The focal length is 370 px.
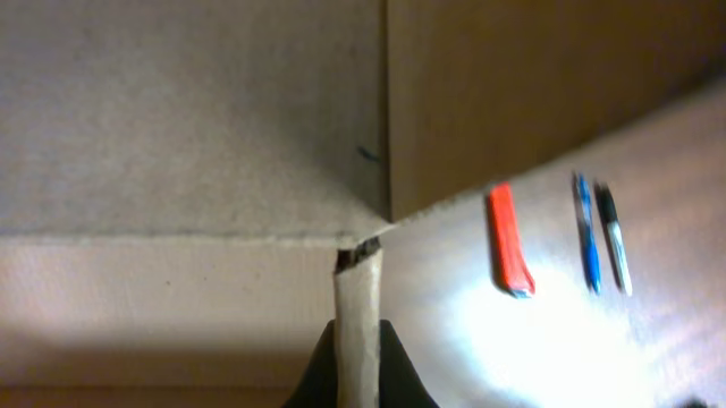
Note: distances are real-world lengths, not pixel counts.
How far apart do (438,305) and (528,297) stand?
11.2 cm

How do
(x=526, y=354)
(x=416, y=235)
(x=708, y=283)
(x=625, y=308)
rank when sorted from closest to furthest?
(x=416, y=235) → (x=526, y=354) → (x=625, y=308) → (x=708, y=283)

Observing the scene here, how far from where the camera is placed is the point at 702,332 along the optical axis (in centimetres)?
48.6

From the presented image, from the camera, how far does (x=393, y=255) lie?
0.389m

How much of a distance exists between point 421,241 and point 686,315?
388mm

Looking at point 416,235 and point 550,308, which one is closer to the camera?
point 416,235

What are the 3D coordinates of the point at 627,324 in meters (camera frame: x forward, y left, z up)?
(0.458, -0.331, -0.150)

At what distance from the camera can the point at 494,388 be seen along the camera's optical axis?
0.412 metres

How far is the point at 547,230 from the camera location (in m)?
0.434

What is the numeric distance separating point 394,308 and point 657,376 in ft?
1.212

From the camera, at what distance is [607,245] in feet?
1.490

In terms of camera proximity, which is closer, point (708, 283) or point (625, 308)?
point (625, 308)

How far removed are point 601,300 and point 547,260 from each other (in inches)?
3.73

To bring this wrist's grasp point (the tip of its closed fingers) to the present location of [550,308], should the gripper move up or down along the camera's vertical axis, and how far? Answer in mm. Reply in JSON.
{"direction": "down", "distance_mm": 89}

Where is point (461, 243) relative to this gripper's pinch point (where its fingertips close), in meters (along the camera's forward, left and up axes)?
(0.312, -0.108, -0.008)

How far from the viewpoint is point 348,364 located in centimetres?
6.4

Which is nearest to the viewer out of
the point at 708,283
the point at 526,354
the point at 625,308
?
the point at 526,354

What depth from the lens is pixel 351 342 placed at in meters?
0.063

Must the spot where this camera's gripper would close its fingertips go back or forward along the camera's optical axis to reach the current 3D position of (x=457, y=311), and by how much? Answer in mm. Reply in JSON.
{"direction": "forward", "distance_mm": 308}

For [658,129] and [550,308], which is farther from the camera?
[658,129]

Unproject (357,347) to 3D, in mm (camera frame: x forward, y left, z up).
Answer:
(63, 1, -25)

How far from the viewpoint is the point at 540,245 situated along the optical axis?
0.431 m

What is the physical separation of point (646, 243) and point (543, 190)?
16.7 cm

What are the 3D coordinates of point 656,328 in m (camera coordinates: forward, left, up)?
(0.468, -0.375, -0.158)

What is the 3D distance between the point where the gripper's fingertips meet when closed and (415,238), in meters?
0.305

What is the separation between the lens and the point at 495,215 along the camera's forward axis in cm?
41.2
